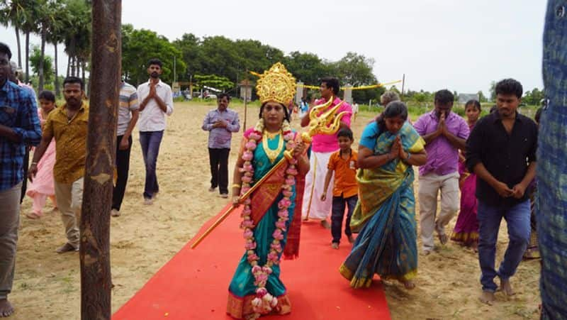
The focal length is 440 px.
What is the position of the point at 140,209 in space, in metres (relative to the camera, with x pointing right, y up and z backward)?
(-2.24, -0.78, -6.94)

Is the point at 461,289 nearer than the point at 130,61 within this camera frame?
Yes

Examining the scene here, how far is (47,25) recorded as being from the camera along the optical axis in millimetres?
43656

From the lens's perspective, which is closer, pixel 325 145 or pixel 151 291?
pixel 151 291

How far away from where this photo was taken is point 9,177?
3.46m

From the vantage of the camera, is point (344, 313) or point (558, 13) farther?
point (344, 313)

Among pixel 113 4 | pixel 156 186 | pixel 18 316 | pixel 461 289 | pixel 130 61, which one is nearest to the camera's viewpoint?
pixel 113 4

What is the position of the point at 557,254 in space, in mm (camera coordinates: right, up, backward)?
(617, -212, -999)

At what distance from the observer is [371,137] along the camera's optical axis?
13.9 feet

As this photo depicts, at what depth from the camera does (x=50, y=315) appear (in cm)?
357

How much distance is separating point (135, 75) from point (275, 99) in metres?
56.7

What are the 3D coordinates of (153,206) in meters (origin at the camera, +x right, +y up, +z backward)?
(-2.11, -0.75, -7.18)

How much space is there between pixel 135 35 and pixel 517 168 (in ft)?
194

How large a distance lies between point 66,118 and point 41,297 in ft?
6.53

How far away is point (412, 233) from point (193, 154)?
973 cm

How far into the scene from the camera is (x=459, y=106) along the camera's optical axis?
3928 cm

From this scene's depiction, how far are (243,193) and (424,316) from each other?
6.28 feet

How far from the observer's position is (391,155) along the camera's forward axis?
4102mm

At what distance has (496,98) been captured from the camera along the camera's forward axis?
4.11m

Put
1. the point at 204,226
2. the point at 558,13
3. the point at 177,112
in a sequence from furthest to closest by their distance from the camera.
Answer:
the point at 177,112 > the point at 204,226 > the point at 558,13

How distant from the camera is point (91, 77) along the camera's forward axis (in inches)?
82.8

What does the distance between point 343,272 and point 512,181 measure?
1.76 metres

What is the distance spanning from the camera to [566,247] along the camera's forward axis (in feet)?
3.19
